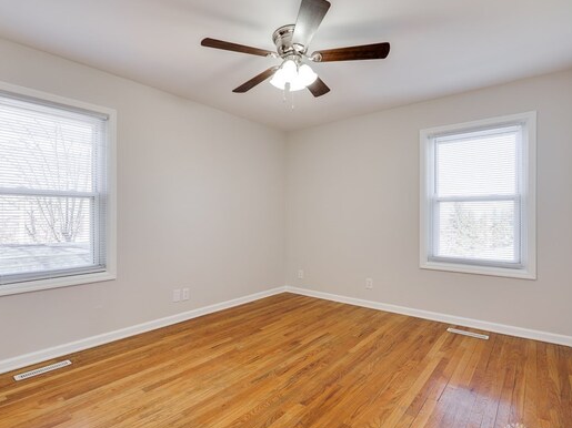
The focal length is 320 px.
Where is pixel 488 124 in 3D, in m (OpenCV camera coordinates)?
(2.14, -0.95, 3.53)

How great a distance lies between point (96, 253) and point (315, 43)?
276cm

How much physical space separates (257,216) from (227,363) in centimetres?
243

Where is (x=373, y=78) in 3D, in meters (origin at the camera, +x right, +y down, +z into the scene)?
(0.85, -1.34, 3.20)

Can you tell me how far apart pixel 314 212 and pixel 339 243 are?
2.03ft

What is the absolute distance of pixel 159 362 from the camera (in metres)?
2.60

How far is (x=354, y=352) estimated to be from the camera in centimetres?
290

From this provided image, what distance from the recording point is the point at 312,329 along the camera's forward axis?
3.43 metres

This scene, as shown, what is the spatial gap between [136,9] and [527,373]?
3.93 metres

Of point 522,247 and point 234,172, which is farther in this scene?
point 234,172

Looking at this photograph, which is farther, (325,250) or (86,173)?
(325,250)

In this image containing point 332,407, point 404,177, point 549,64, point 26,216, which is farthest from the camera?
point 404,177

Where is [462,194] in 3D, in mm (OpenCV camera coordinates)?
(1994, -220, 3753)

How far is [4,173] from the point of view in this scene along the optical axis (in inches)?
94.2

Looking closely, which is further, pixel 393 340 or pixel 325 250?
pixel 325 250

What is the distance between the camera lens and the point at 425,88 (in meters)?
3.51

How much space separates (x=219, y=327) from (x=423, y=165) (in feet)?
9.93

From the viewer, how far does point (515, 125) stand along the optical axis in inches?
135

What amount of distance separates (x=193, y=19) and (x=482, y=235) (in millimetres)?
3532

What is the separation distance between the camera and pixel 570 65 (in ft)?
10.1

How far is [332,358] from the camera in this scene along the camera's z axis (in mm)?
2752

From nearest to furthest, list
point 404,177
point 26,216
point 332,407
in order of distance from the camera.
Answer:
point 332,407, point 26,216, point 404,177

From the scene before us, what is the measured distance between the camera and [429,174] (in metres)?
3.92
